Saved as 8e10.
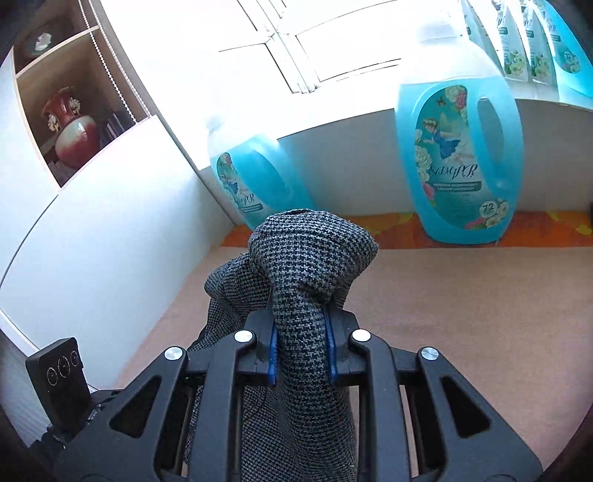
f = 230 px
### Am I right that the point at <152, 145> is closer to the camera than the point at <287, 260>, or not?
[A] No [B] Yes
A

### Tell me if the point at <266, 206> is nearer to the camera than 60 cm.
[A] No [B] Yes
B

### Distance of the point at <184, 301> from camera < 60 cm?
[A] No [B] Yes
B

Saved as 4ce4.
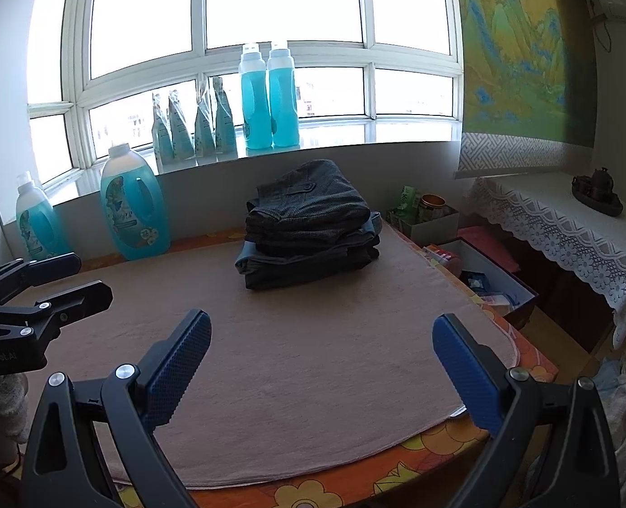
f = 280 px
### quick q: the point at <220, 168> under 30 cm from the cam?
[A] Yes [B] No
B

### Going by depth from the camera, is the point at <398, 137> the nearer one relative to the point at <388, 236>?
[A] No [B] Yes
A

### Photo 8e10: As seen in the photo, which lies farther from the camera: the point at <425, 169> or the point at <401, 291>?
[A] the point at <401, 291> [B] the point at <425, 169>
A

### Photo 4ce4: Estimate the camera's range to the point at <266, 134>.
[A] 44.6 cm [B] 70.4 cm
B

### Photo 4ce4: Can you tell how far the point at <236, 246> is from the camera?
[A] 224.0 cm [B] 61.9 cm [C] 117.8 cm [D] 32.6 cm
B

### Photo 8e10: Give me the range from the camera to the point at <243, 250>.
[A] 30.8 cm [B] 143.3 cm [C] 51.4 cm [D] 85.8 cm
C

